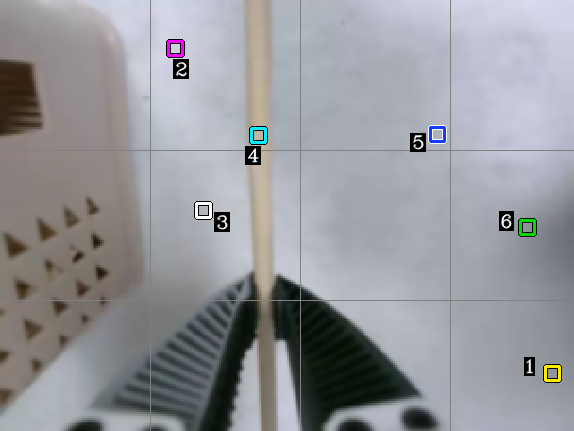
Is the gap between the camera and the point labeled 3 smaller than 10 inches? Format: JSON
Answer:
{"value": true}
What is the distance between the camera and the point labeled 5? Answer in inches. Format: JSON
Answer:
{"value_in": 7.0}
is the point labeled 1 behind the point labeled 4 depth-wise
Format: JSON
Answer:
{"value": true}
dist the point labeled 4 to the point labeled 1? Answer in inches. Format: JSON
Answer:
{"value_in": 8.6}
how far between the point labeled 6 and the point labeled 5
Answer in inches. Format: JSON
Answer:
{"value_in": 2.5}
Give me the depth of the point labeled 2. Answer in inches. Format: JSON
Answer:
{"value_in": 6.7}
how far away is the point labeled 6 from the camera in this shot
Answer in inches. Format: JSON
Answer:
{"value_in": 7.5}
